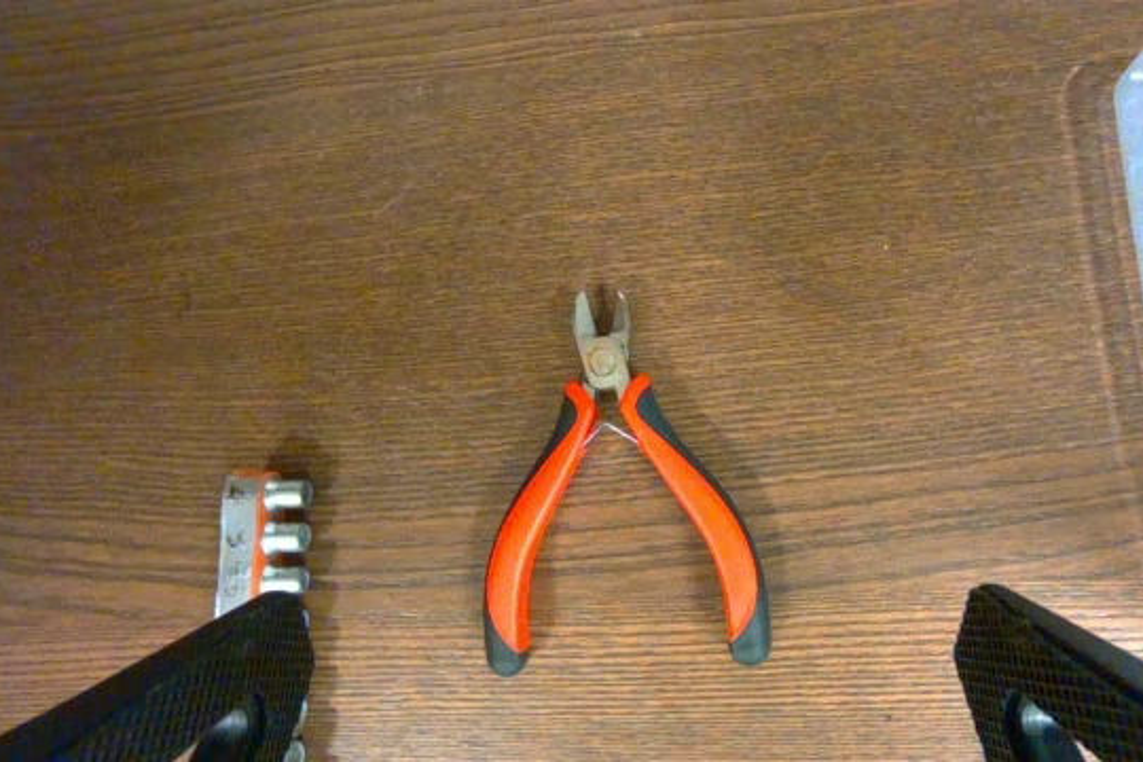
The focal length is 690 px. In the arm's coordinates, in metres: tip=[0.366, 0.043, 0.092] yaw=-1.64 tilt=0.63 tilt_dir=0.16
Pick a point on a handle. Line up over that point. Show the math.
Handle: at (691, 483)
Where the gripper would land: (692, 560)
Offset right in the picture ≈ 0.001 m
Offset up in the picture ≈ 0.021 m
Picture right, in the arm's axes = (cos(yaw), sin(yaw)) = (cos(-1.64), sin(-1.64)) = (-0.069, -0.998)
Picture up, in the arm's axes = (-sin(yaw), cos(yaw)) = (0.998, -0.069)
Move = offset right * picture right + offset up * picture up = 0.001 * (-0.069, -0.998) + 0.021 * (0.998, -0.069) = (0.021, -0.002) m
New position = tip + move = (0.366, 0.043) + (0.021, -0.002) = (0.387, 0.041) m
Distance to move = sqrt(0.021^2 + (-0.002)^2) = 0.021 m
Already lined up (within 0.02 m)? 0.021 >= 0.02, so no
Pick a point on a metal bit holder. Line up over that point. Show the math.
Metal bit holder: at (267, 532)
Where the gripper would land: (692, 560)
Offset right in the picture ≈ -0.121 m
Offset up in the picture ≈ 0.005 m
Picture right, in the arm's axes = (cos(yaw), sin(yaw)) = (cos(-1.64), sin(-1.64)) = (-0.069, -0.998)
Picture up, in the arm's axes = (-sin(yaw), cos(yaw)) = (0.998, -0.069)
Move = offset right * picture right + offset up * picture up = -0.121 * (-0.069, -0.998) + 0.005 * (0.998, -0.069) = (0.013, 0.120) m
New position = tip + move = (0.366, 0.043) + (0.013, 0.120) = (0.379, 0.163) m
Distance to move = sqrt(0.013^2 + 0.120^2) = 0.121 m
Already lined up (within 0.02 m)? 0.121 >= 0.02, so no
